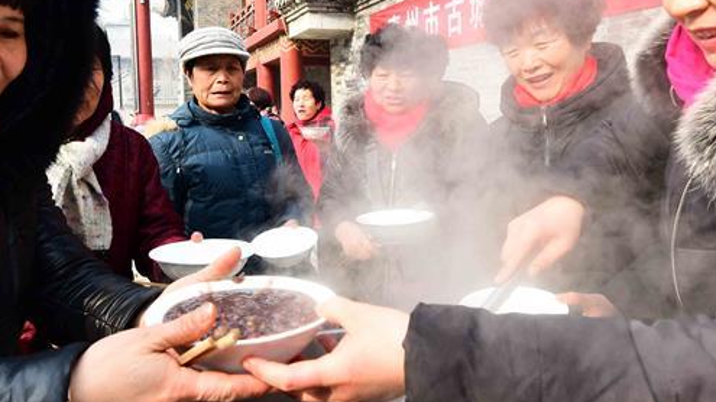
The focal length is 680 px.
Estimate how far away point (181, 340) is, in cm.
55.5
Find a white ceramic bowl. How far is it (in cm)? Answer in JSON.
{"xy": [253, 344], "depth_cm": 58.0}
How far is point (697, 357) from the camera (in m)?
0.44
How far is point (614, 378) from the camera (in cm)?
45.0
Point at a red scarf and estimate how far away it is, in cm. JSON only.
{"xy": [566, 90], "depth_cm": 116.0}
